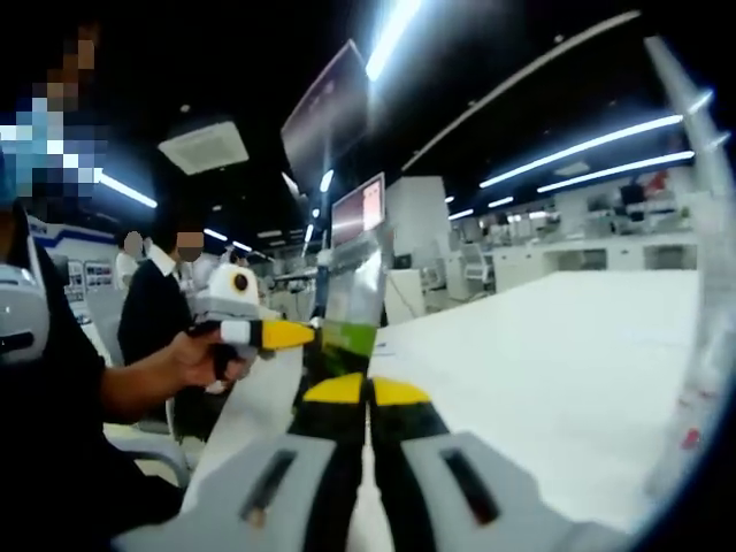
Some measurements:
is the camera less than 300 mm away from the point at [308, 94]
Answer:
Nope
What distance is the package @ [351, 288] from the camera at? Tell me briefly.
Answer:
Maybe 148 mm.
In the actual world, the table @ [551, 357] is how far from the package @ [351, 288]? Tell me briefly.
Answer:
Approximately 329 mm.
At what distance from the camera does the table @ [551, 357] appear? Tell me briefly.
Answer:
Depth: 266 mm.
From the camera's point of view, which is nearer: the point at [457, 259] or the point at [413, 174]? Answer in a sentence.
Answer:
That's the point at [457, 259].
